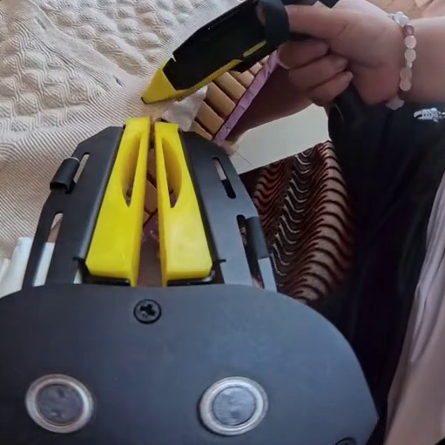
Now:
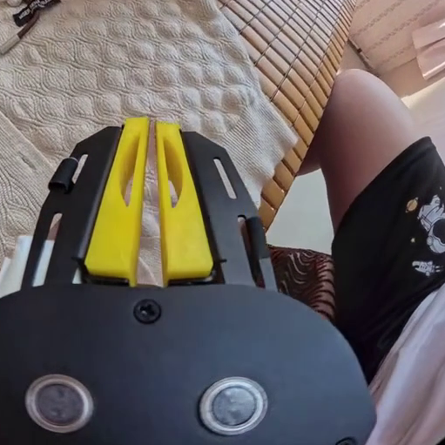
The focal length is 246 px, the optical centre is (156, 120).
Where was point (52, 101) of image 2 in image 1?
[69, 0]
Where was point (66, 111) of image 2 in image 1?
[79, 4]
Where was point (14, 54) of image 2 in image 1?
out of view
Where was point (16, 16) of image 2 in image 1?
out of view
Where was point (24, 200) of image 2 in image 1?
[46, 51]
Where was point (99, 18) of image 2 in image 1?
out of view
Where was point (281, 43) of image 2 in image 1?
out of view
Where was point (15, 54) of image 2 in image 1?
out of view
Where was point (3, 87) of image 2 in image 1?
out of view
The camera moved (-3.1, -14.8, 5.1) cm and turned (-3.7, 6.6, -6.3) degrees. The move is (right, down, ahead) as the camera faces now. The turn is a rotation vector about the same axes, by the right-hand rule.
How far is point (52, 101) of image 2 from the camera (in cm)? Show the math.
Match in image 1: (69, 0)
Lens distortion: too large to triangulate
Estimated depth ≈ 17.8 cm
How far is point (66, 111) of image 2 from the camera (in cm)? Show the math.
Match in image 1: (79, 4)
Lens distortion: too large to triangulate
Estimated depth ≈ 17.9 cm
